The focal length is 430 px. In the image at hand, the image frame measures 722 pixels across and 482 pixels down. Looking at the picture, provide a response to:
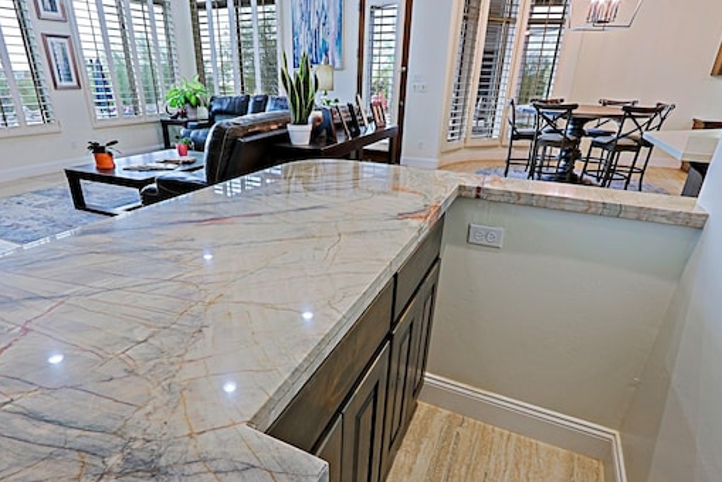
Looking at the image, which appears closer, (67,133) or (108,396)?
(108,396)

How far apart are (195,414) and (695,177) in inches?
98.9

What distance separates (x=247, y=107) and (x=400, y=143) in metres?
2.26

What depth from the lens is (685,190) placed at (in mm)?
2259

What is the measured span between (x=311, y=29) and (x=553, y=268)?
572 centimetres

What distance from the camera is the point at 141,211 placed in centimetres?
119

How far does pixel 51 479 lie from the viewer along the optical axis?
1.33 ft

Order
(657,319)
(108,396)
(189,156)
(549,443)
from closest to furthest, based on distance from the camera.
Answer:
(108,396), (657,319), (549,443), (189,156)

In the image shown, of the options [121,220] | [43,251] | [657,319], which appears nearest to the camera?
[43,251]

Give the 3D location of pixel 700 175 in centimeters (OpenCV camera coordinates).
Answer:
(159, -30, 213)

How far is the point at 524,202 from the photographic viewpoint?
1533 mm

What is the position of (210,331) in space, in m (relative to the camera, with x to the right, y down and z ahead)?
(-0.24, 0.14, 0.67)

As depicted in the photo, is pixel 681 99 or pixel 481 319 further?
pixel 681 99

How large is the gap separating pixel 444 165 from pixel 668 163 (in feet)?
10.3

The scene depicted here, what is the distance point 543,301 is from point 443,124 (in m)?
4.82

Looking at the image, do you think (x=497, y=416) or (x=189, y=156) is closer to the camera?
(x=497, y=416)

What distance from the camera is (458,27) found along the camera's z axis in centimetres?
573

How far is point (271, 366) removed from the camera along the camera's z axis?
59 centimetres

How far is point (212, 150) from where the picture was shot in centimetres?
303

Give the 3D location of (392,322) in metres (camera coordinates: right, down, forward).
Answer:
(0.08, 0.22, 1.14)

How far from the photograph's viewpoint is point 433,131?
6.07 meters

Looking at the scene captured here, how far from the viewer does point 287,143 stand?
11.1 feet

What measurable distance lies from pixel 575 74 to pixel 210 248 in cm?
681
